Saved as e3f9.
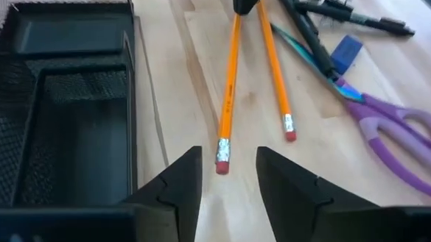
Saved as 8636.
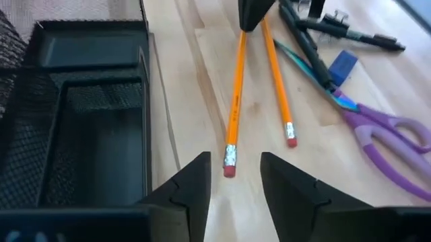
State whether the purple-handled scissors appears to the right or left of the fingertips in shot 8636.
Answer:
Right.
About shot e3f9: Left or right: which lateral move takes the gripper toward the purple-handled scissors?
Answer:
Right.
